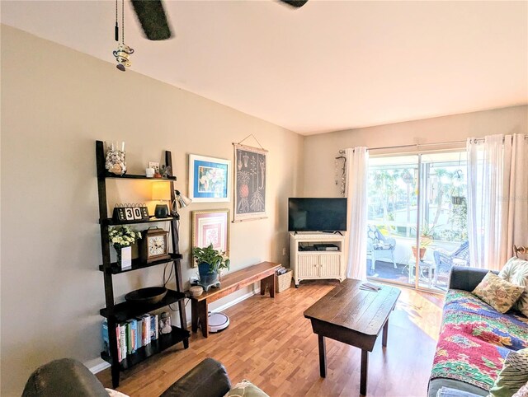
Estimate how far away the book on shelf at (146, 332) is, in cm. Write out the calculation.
Edge pixels: (146, 315), (146, 345)
Real size ≈ 26.1 cm
Size in pixels = 345 − 315 = 30 px
Focal length ≈ 260 px
Depth = focal length × real size / size in pixels = 260 × 26.1 / 30 = 226.2 cm
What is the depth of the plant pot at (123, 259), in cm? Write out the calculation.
Edge pixels: (123, 246), (127, 270)
Real size ≈ 18.9 cm
Size in pixels = √((127 − 123)² + (270 − 246)²) = 24 px
Depth = focal length × real size / size in pixels = 260 × 18.9 / 24 = 204.8 cm
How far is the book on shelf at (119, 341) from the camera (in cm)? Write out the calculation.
Edge pixels: (117, 324), (119, 362)
Real size ≈ 29.9 cm
Size in pixels = √((119 − 117)² + (362 − 324)²) = 38 px
Depth = focal length × real size / size in pixels = 260 × 29.9 / 38 = 204.6 cm
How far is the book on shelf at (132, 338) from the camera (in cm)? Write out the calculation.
Edge pixels: (132, 319), (132, 353)
Real size ≈ 27.5 cm
Size in pixels = 353 − 319 = 34 px
Depth = focal length × real size / size in pixels = 260 × 27.5 / 34 = 210.3 cm
